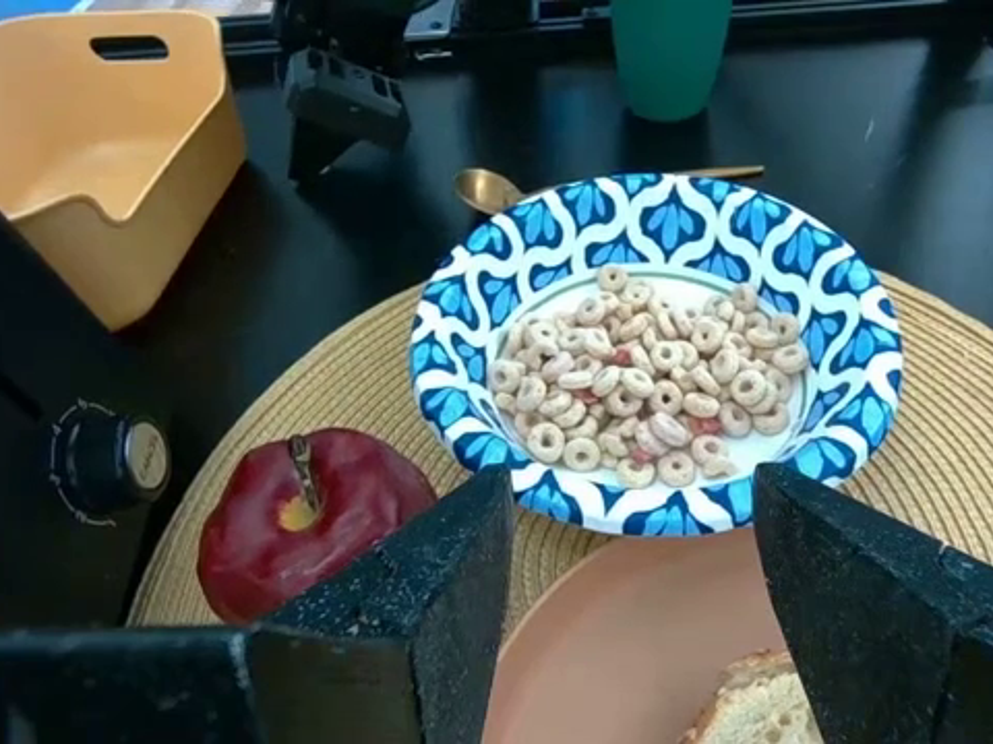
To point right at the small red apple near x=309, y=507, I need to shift 7.8cm to the left and 3.4cm down.
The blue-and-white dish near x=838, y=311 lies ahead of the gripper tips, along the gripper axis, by 16.2cm.
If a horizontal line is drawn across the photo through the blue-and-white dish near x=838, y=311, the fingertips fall below it.
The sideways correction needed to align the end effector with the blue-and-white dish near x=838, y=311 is 9.4cm to the right.
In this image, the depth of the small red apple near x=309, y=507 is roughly 17.1cm.
